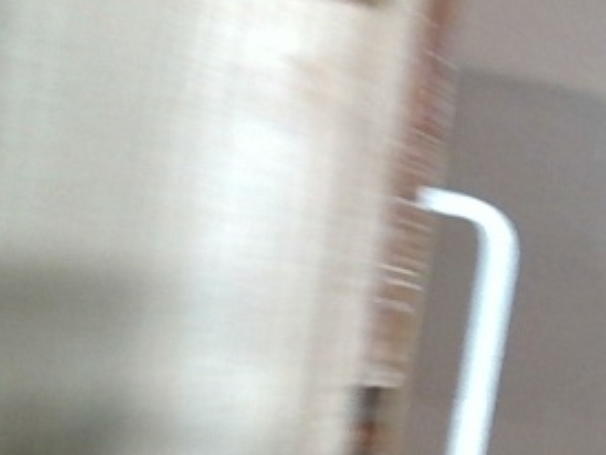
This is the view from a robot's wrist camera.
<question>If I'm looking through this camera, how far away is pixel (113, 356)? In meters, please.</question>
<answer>0.285 meters</answer>
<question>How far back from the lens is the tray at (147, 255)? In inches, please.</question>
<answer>11.1 inches</answer>
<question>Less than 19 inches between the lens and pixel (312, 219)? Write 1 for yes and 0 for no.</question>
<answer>1</answer>
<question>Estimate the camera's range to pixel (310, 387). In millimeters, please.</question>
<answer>276 millimeters</answer>
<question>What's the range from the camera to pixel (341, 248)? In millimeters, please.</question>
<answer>269 millimeters</answer>
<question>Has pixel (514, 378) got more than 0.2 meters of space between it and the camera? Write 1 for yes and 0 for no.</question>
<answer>1</answer>
